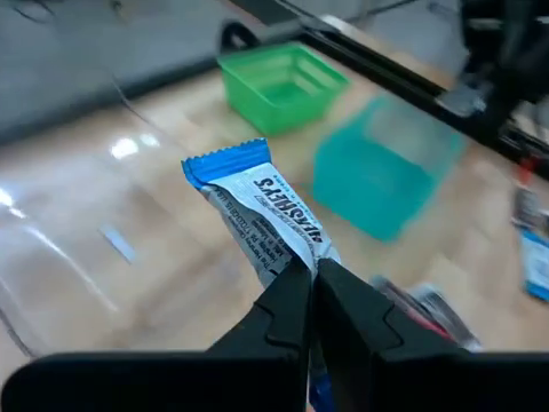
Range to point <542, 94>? 0.509 meters.
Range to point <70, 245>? 0.322 meters.
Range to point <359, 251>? 0.386 meters.
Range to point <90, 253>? 0.321 meters.
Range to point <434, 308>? 0.346 meters.
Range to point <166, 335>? 0.287 meters.
